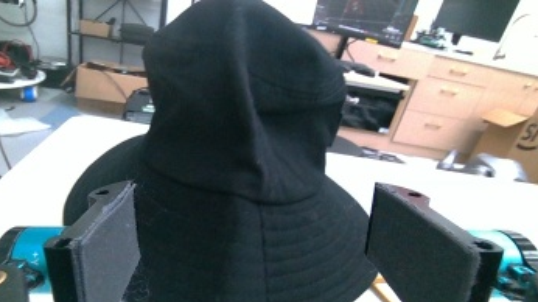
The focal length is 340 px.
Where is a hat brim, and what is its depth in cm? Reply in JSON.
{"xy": [254, 270], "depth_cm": 17.3}
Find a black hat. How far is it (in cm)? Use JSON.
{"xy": [251, 226], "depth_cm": 17.6}
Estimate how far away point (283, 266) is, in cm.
18.3
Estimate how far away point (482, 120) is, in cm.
275.3
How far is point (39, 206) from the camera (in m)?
0.26
